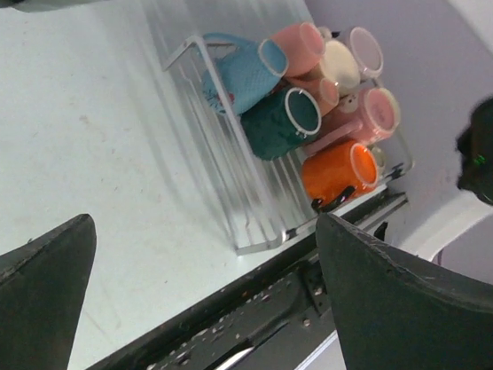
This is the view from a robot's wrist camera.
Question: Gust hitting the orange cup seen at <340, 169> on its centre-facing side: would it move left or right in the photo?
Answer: Right

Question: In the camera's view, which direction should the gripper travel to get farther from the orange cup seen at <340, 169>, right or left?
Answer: Left

